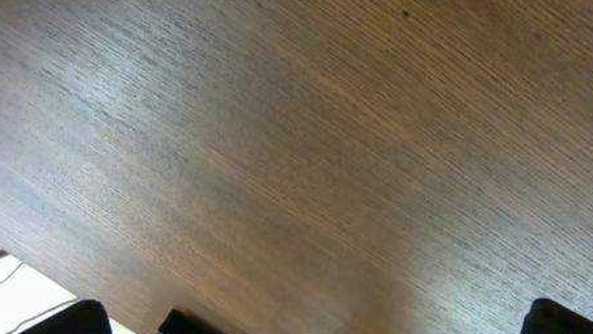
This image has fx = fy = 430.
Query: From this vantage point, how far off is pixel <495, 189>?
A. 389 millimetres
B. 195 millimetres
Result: B
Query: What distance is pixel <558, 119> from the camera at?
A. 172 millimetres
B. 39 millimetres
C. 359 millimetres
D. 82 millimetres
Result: A
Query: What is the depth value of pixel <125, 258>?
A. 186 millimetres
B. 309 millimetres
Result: B
